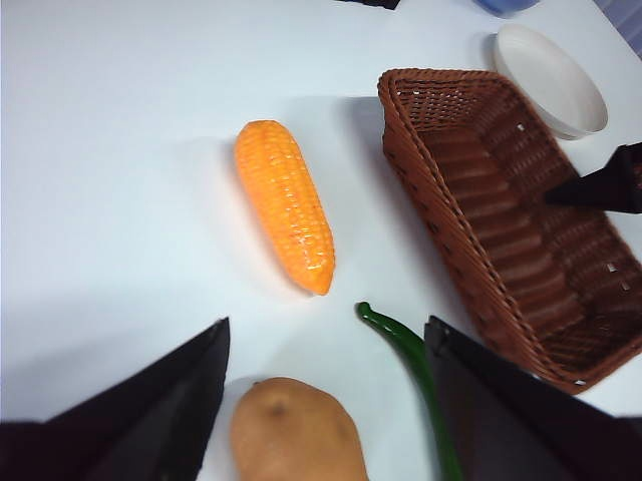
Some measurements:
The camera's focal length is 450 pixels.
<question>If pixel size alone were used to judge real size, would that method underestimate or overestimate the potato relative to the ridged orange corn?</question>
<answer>overestimate</answer>
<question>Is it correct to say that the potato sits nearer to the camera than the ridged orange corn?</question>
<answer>yes</answer>
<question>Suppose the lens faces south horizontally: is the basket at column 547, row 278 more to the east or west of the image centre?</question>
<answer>west</answer>
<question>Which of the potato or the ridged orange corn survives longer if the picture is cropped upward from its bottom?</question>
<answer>the ridged orange corn</answer>
